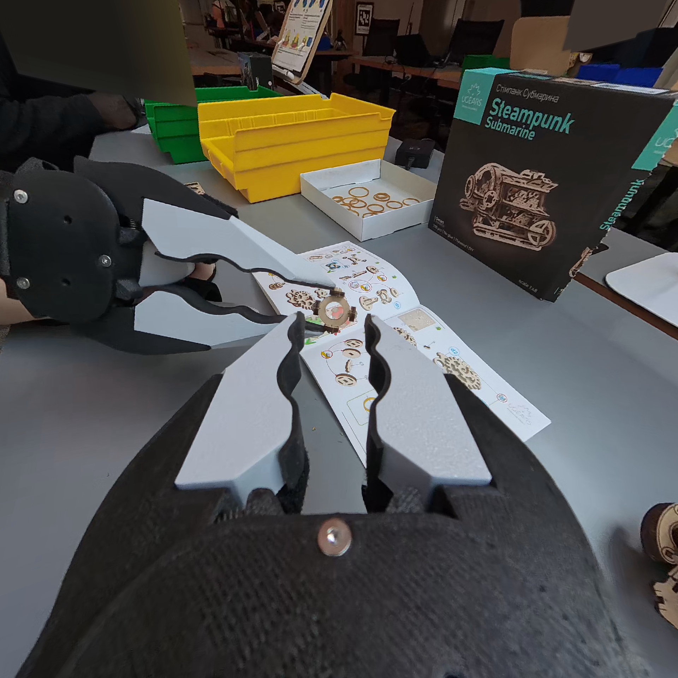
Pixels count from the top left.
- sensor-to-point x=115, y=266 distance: 142mm.
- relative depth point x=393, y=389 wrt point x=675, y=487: -99mm.
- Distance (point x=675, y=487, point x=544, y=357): 113mm.
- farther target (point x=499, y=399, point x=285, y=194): Point x=285, y=194.
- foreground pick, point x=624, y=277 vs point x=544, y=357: Point x=544, y=357.
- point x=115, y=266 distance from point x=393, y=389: 149mm.
